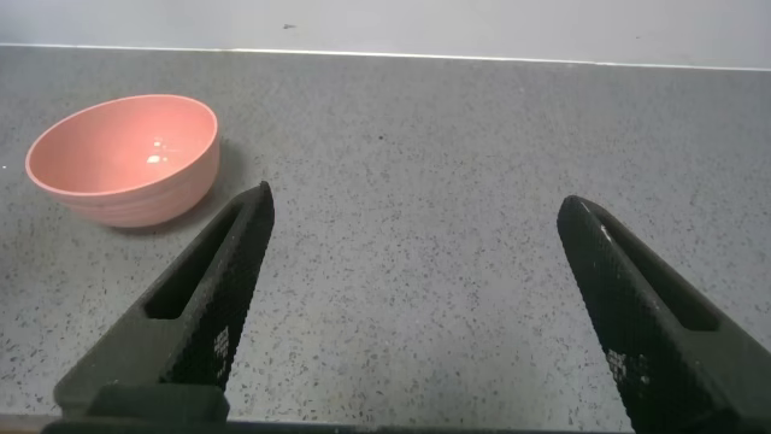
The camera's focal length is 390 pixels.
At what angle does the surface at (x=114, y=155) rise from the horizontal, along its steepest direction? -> 52°
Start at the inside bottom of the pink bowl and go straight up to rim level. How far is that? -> 59 mm
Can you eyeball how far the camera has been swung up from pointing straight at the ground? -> 45°
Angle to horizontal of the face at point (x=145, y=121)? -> 65°
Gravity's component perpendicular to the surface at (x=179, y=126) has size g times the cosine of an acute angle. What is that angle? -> 63°
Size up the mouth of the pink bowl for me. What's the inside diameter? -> 142 mm
